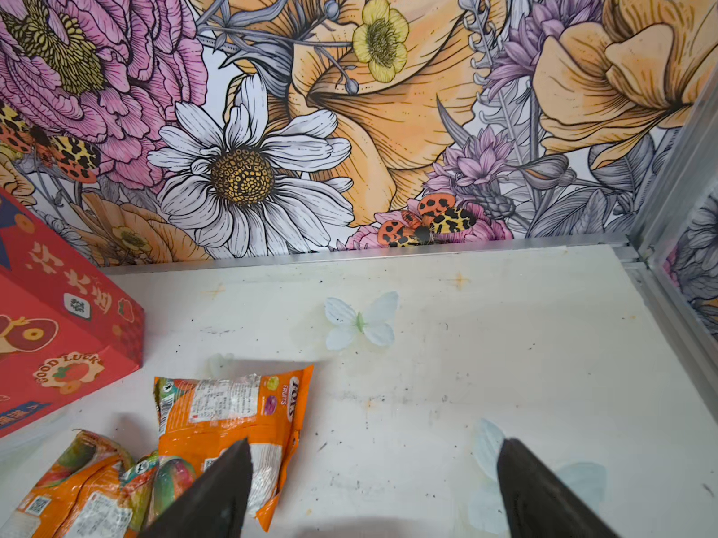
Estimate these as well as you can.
Q1. What side-to-side motion aligns the claw with the pale butterfly decal located at <352, 322>? Report lengths in centimetres. Use signs: + is right.
A1. -2.6

Q2. Give me the side offset to the packet located at <211, 411>, measured from the fingertips. Report lengths in centimetres. Positive means right.
A2. -15.0

Q3. How far away along the pointing direction is the packet located at <211, 411> from the gripper fingertips? Report lengths in centimetres.
A3. 14.2

Q4. Along the gripper's pointing direction, how far is the fingertip plane from the pale butterfly decal located at <352, 322>? Report lengths in centimetres.
A4. 27.3

